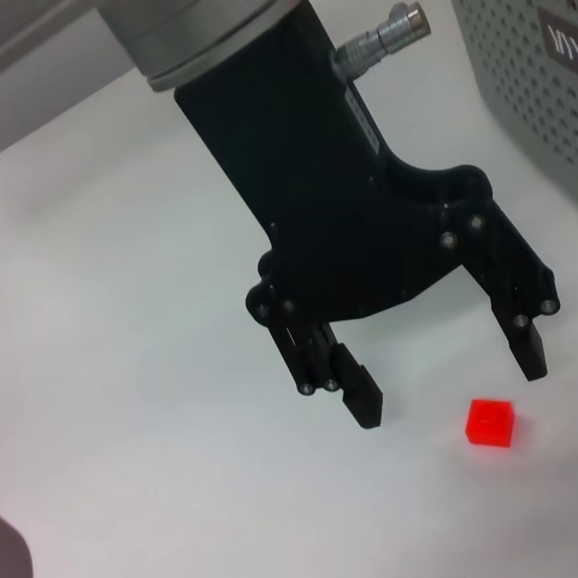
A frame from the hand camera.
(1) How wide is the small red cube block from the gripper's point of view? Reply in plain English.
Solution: Somewhere near 0.7 inches.
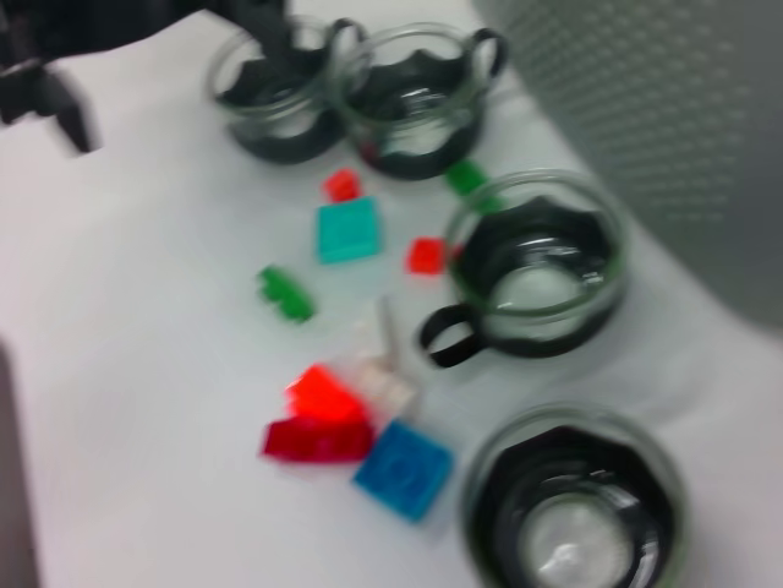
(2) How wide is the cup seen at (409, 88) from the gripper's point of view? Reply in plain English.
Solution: Somewhere near 3.0 inches.
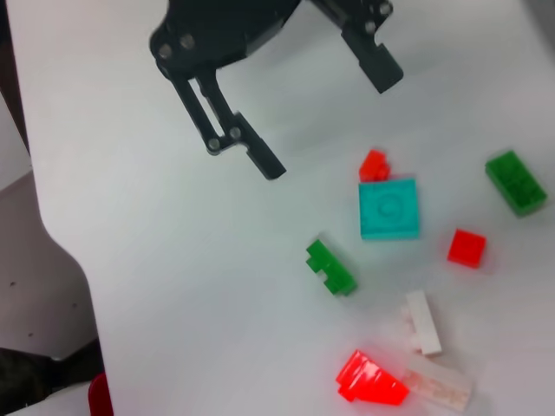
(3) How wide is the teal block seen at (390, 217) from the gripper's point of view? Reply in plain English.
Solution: Somewhere near 1.2 inches.
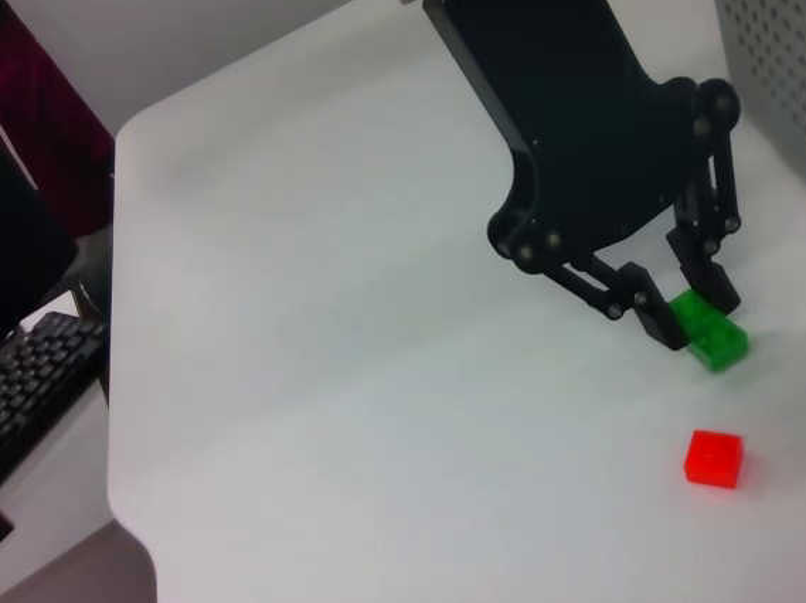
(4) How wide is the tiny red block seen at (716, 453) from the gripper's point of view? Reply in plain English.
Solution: Somewhere near 0.7 inches.
